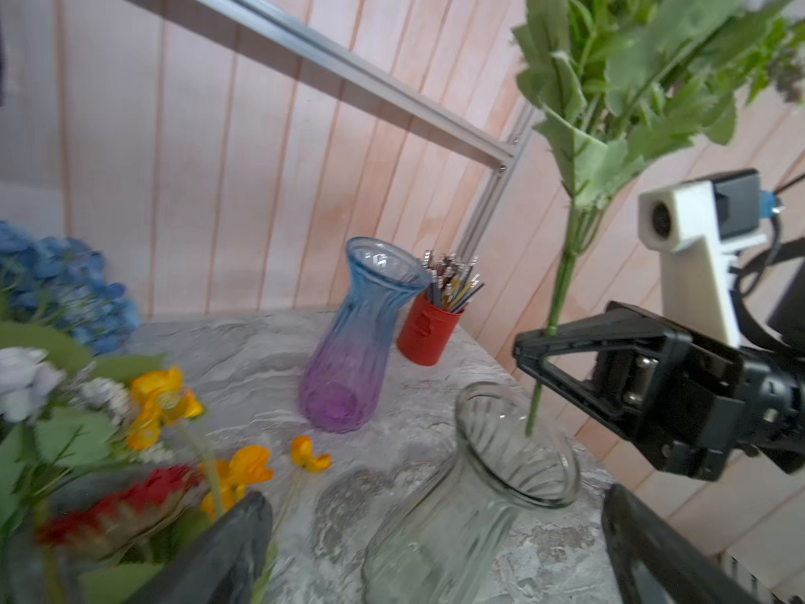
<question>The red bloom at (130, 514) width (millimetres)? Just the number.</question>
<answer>34</answer>
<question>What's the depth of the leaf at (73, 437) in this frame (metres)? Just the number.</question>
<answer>0.248</answer>
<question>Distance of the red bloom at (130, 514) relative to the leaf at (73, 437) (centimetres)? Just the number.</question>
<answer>7.0</answer>
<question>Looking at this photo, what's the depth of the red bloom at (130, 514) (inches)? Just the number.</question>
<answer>9.5</answer>
